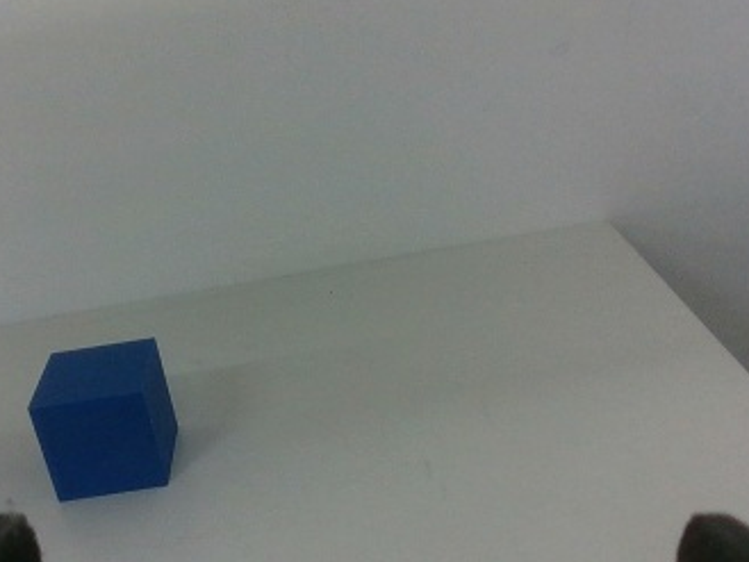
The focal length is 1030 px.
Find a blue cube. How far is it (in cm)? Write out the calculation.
Location: (103, 419)
Edge pixels: (92, 349), (115, 492)
Span in pixels = √((115 − 92)² + (492 − 349)²) = 145 px
True span ≈ 6.7 cm
Depth = focal length × true span / span in pixels = 1030 × 6.7 / 145 = 47.6 cm
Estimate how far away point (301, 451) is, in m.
0.478
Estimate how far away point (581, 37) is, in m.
0.613
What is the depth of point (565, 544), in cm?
40.0
